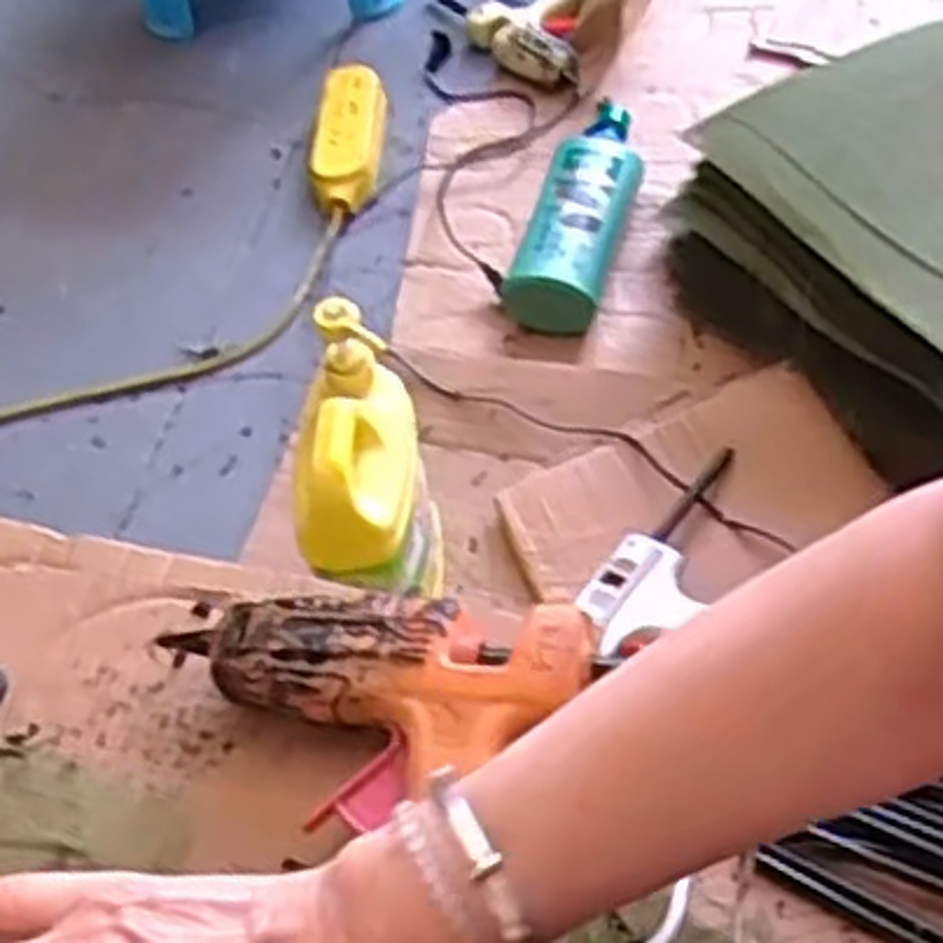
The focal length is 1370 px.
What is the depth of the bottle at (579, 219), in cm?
124.4
